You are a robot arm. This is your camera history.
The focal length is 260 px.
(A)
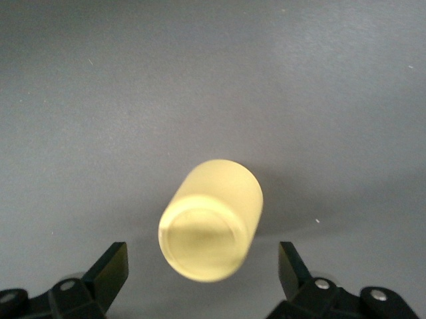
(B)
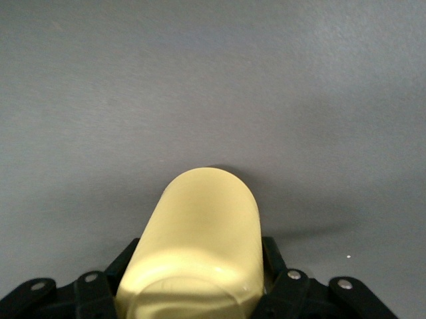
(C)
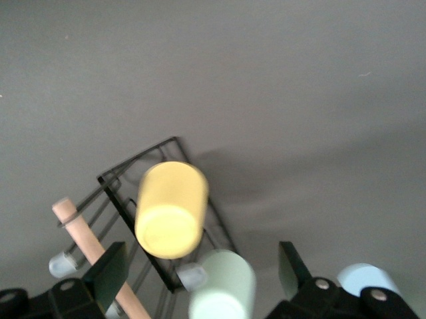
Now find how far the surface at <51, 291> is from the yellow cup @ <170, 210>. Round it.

From the yellow cup @ <170, 210> to the surface at <51, 291> it is 12 centimetres.

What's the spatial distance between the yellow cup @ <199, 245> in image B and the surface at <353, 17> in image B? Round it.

Taking depth into account, the yellow cup @ <199, 245> in image B and the surface at <353, 17> in image B are 16 centimetres apart.

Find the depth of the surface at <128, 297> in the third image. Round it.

Looking through the camera, the surface at <128, 297> in the third image is about 22 centimetres away.

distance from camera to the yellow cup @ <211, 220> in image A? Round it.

The distance from the camera to the yellow cup @ <211, 220> in image A is 15 centimetres.

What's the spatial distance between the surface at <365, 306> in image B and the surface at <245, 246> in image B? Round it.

The distance of the surface at <365, 306> in image B from the surface at <245, 246> in image B is about 5 centimetres.

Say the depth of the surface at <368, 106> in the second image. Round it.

Seen from the camera, the surface at <368, 106> in the second image lies at a depth of 16 centimetres.

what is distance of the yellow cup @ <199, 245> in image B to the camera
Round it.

Looking through the camera, the yellow cup @ <199, 245> in image B is about 11 centimetres away.

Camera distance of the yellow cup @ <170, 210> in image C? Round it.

The estimated depth of the yellow cup @ <170, 210> in image C from the camera is 22 centimetres.

